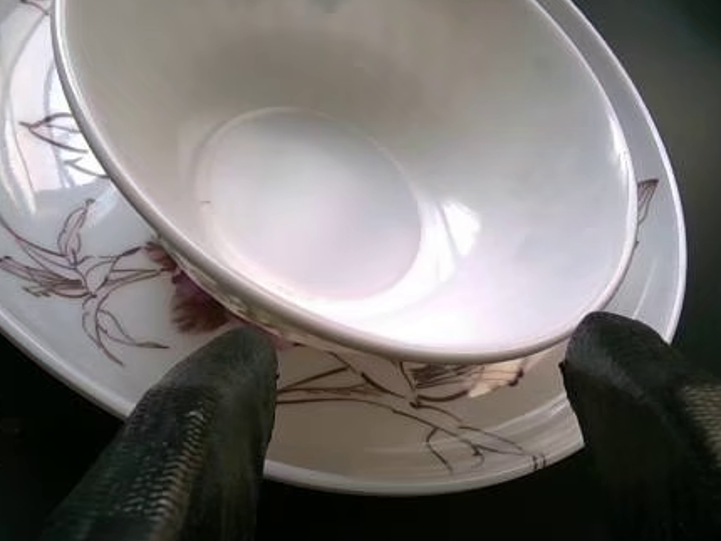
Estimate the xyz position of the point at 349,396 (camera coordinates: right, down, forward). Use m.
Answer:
(-0.003, 0.028, 0.153)

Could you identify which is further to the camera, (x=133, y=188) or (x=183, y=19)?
(x=183, y=19)

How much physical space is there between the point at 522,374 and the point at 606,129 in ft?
0.22

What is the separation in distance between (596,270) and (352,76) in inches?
3.46

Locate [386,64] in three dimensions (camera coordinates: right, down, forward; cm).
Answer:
(0.7, -5.9, 19.7)

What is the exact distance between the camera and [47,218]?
0.471 feet

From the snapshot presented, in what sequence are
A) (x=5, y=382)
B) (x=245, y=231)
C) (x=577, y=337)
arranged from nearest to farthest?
(x=577, y=337)
(x=5, y=382)
(x=245, y=231)

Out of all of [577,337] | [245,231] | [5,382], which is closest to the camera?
[577,337]

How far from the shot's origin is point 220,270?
0.11m

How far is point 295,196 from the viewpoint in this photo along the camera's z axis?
17.7 centimetres

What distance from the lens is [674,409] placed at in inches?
2.74

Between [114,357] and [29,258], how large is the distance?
0.03 meters

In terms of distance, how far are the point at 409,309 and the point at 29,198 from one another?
9.2cm

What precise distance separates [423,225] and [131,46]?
3.45 inches

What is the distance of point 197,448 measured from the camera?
2.59 inches

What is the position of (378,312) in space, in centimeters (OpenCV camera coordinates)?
(0.4, 1.1, 17.1)

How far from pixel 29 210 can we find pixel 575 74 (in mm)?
141

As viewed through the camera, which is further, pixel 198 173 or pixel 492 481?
pixel 198 173

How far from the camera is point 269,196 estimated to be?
173 mm

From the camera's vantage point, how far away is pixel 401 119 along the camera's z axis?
20.1cm

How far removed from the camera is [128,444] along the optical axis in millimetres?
67

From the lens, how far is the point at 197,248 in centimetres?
11.2

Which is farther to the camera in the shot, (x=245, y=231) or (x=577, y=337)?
(x=245, y=231)
